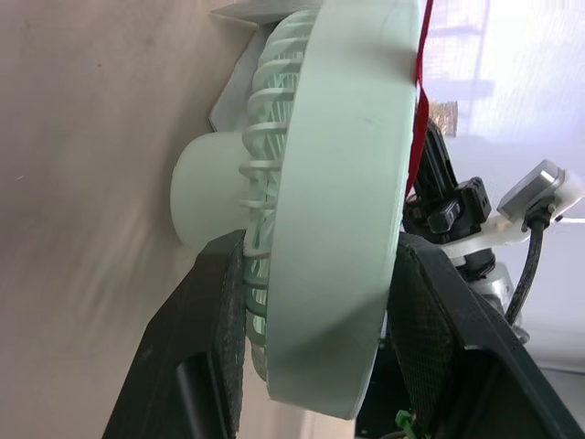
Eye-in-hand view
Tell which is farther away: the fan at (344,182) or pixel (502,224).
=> The farther one is pixel (502,224).
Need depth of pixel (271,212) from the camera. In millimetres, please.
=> 81 mm.
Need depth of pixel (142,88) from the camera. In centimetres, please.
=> 13.9 cm, roughly.
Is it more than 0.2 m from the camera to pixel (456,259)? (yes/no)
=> Yes.
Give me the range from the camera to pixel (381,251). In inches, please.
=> That's 2.9 in.
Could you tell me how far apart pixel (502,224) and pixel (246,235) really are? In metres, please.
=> I get 0.216 m.
